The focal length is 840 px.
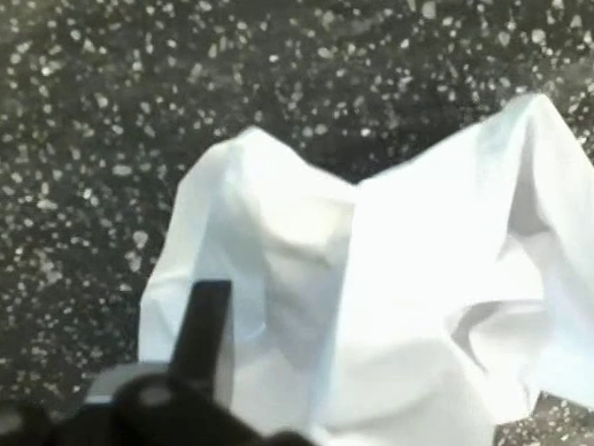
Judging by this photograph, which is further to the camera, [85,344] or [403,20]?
[85,344]

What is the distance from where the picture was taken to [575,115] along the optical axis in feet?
0.65

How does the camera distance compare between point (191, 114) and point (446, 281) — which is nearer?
point (446, 281)

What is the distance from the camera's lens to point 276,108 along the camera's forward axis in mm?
186

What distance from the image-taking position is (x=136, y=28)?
6.79 inches

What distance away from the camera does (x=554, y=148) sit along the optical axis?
157mm

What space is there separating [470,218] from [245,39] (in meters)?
0.06

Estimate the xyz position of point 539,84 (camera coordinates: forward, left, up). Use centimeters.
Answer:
(19.1, -5.5, 3.2)

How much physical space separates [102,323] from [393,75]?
0.310ft

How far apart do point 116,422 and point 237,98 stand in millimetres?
89

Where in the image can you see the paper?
[417,293]

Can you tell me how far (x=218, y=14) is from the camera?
0.17 m

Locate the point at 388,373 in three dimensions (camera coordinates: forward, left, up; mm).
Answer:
(148, -16, -26)

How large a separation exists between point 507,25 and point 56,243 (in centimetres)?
11.4

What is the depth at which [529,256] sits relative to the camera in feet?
0.53

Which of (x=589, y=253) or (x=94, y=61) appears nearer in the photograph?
(x=589, y=253)

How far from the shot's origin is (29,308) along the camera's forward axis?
20.7 centimetres

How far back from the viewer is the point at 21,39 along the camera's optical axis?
171 millimetres
